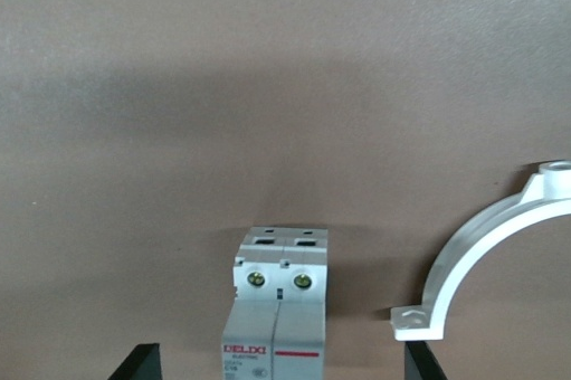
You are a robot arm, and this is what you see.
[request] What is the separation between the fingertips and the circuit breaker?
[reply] 0.016 m.
